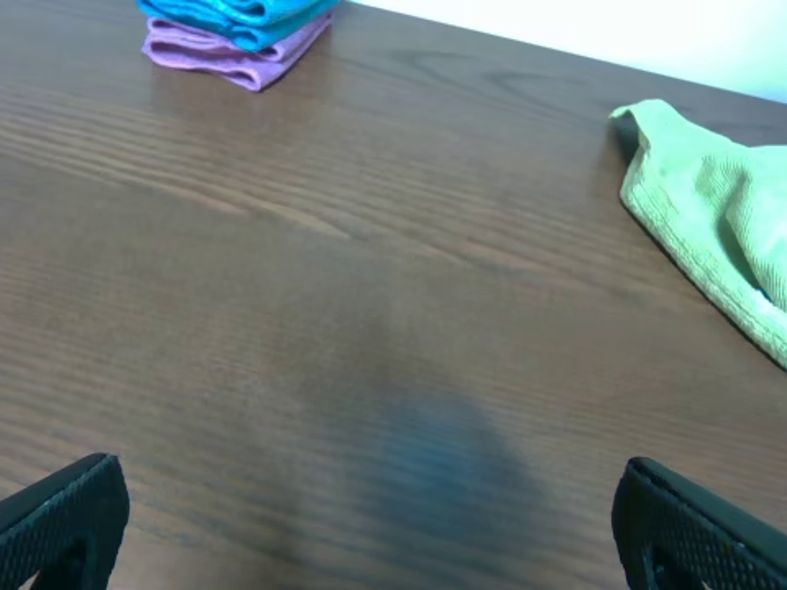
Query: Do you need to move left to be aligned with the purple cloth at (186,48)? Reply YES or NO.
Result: YES
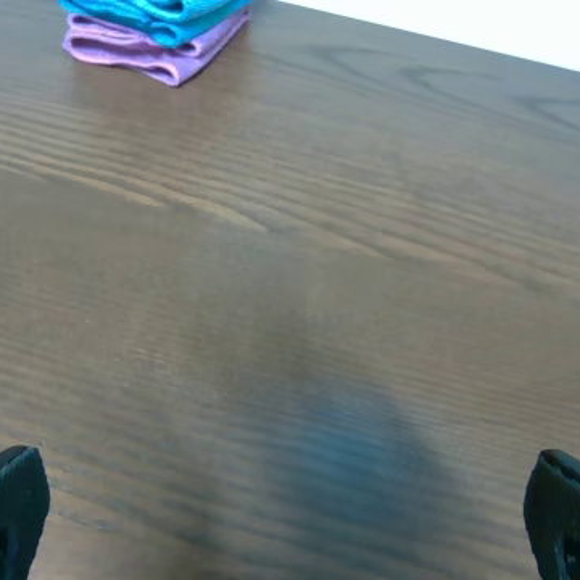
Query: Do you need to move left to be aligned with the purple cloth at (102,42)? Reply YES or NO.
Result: YES
